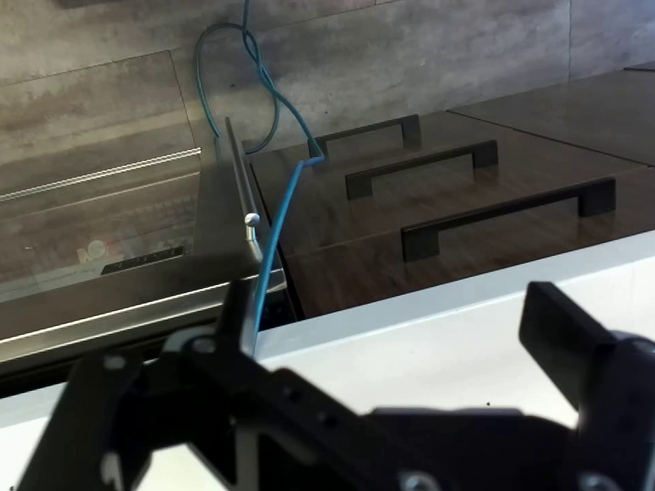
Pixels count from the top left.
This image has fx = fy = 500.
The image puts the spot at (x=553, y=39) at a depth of 119.3cm.
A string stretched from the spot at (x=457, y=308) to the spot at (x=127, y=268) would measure 29.7cm.
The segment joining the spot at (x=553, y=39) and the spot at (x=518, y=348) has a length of 103.4cm.
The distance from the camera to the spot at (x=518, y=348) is 40.2cm.
